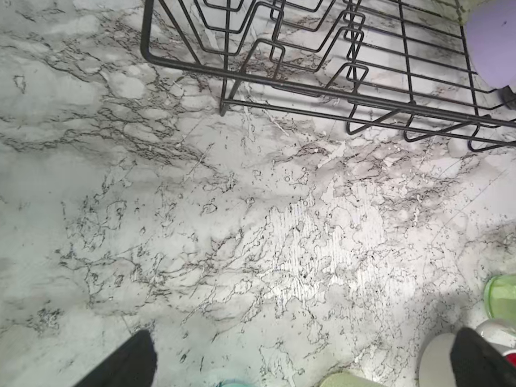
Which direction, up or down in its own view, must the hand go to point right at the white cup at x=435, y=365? Down
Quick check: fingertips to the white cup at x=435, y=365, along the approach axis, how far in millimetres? Roughly 125 mm
